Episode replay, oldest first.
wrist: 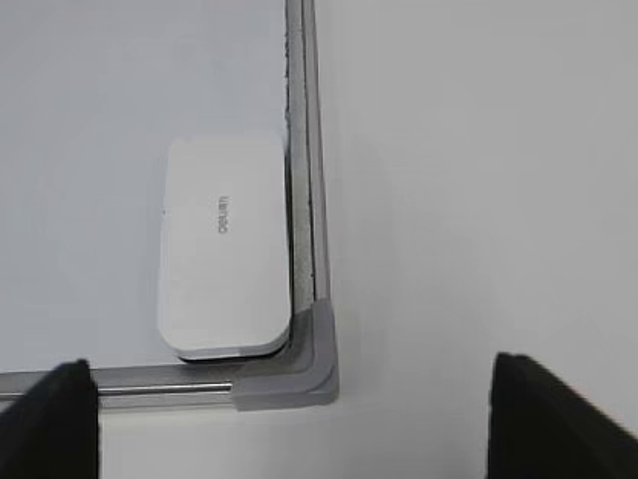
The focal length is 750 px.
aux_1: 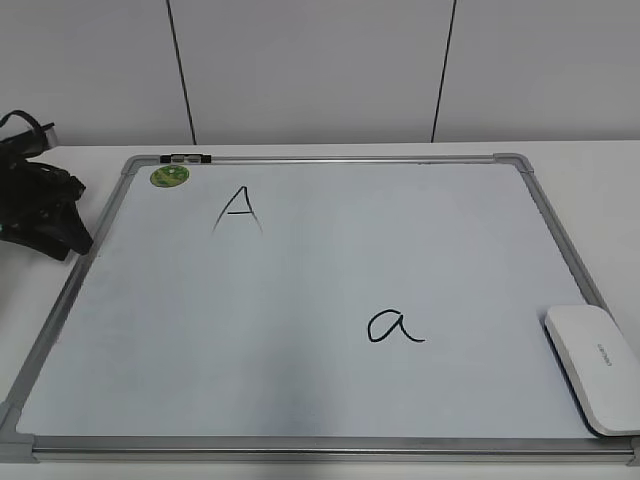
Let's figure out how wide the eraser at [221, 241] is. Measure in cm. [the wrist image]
About 6.1 centimetres
